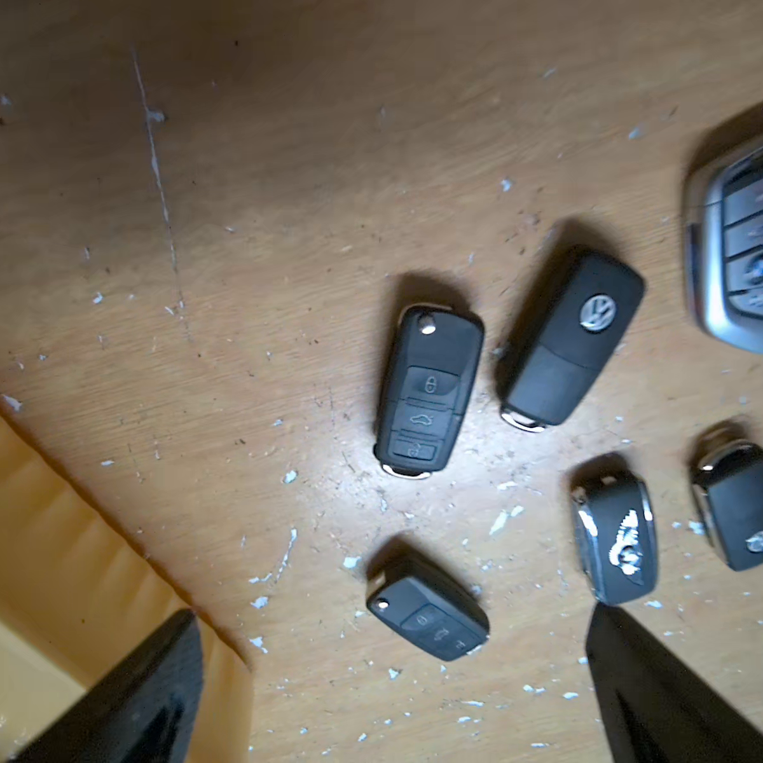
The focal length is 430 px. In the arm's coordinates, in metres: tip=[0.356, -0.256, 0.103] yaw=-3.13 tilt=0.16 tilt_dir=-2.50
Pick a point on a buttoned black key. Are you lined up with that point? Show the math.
Buttoned black key: at (427, 390)
Going straight down, the gripper lands at: (360, 427)
Gap right in the image ≈ 0.025 m
Gap up in the image ≈ 0.022 m
Image right, in the arm's axes = (cos(yaw), sin(yaw)) = (cos(-3.13), sin(-3.13)) = (-1.000, -0.012)
Image up, in the arm's axes = (-sin(yaw), cos(yaw)) = (0.012, -1.000)
Move = gap right × image right + gap up × image up = 0.025 × (-1.000, -0.012) + 0.022 × (0.012, -1.000) = (-0.025, -0.022) m
New position = tip + move = (0.356, -0.256) + (-0.025, -0.022) = (0.331, -0.278) m
Length of the move = √((-0.025)² + (-0.022)²) = 0.033 m
Lined up (within 0.02 m)? 0.033 ≥ 0.02, so no
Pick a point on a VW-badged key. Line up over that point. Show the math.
VW-badged key: at (573, 341)
Going straight down, the gripper lands at: (360, 427)
Gap right in the image ≈ 0.079 m
Gap up in the image ≈ 0.038 m
Image right, in the arm's axes = (cos(yaw), sin(yaw)) = (cos(-3.13), sin(-3.13)) = (-1.000, -0.012)
Image up, in the arm's axes = (-sin(yaw), cos(yaw)) = (0.012, -1.000)
Move = gap right × image right + gap up × image up = 0.079 × (-1.000, -0.012) + 0.038 × (0.012, -1.000) = (-0.079, -0.039) m
New position = tip + move = (0.356, -0.256) + (-0.079, -0.039) = (0.277, -0.295) m
Length of the move = √((-0.079)² + (-0.039)²) = 0.088 m
Already lined up (within 0.02 m)? 0.088 ≥ 0.02, so no
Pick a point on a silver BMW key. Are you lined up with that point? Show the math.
Silver BMW key: at (751, 237)
Going straight down, the gripper lands at: (360, 427)
Gap right in the image ≈ 0.141 m
Gap up in the image ≈ 0.071 m
Image right, in the arm's axes = (cos(yaw), sin(yaw)) = (cos(-3.13), sin(-3.13)) = (-1.000, -0.012)
Image up, in the arm's axes = (-sin(yaw), cos(yaw)) = (0.012, -1.000)
Move = gap right × image right + gap up × image up = 0.141 × (-1.000, -0.012) + 0.071 × (0.012, -1.000) = (-0.140, -0.073) m
New position = tip + move = (0.356, -0.256) + (-0.140, -0.073) = (0.216, -0.329) m
Length of the move = √((-0.140)² + (-0.073)²) = 0.158 m
Lined up (within 0.02 m)? 0.158 ≥ 0.02, so no
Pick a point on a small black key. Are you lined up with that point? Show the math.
Small black key: at (424, 617)
Going straight down, the gripper lands at: (360, 427)
Gap right in the image ≈ 0.027 m
Gap up in the image ≈ -0.089 m
Image right, in the arm's axes = (cos(yaw), sin(yaw)) = (cos(-3.13), sin(-3.13)) = (-1.000, -0.012)
Image up, in the arm's axes = (-sin(yaw), cos(yaw)) = (0.012, -1.000)
Move = gap right × image right + gap up × image up = 0.027 × (-1.000, -0.012) + (-0.089) × (0.012, -1.000) = (-0.028, 0.089) m
New position = tip + move = (0.356, -0.256) + (-0.028, 0.089) = (0.328, -0.167) m
Length of the move = √((-0.028)² + 0.089²) = 0.093 m
Lined up (within 0.02 m)? 0.093 ≥ 0.02, so no
